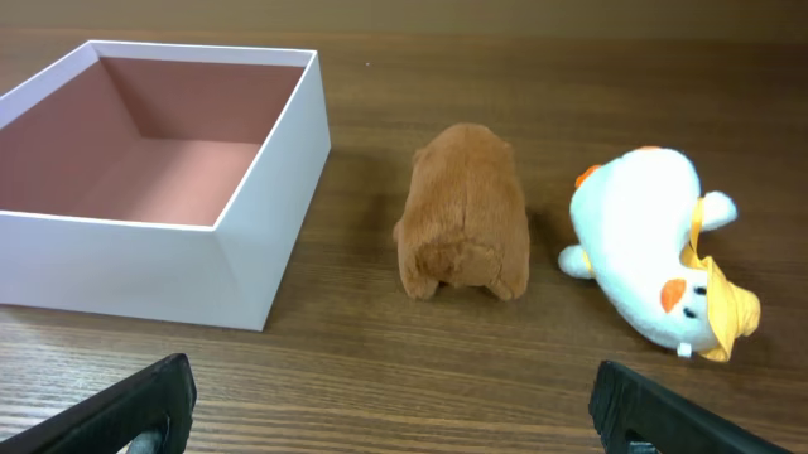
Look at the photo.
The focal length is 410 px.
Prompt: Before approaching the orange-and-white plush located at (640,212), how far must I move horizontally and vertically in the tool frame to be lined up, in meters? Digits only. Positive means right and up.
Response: 0.140, -0.021

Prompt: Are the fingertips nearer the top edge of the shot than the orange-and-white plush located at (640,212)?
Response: no

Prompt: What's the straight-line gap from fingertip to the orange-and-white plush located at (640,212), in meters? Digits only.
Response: 0.205

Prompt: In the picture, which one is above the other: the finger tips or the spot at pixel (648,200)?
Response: the spot at pixel (648,200)

